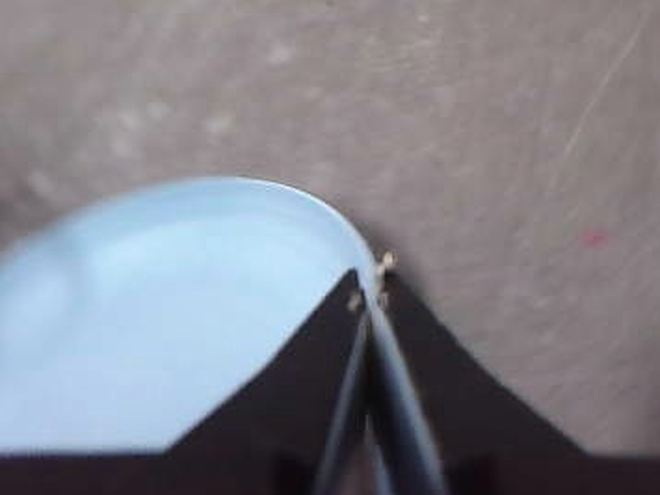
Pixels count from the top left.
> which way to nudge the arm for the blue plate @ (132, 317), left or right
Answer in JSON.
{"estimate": "left"}
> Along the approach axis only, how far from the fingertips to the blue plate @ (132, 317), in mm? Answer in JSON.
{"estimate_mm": 166}
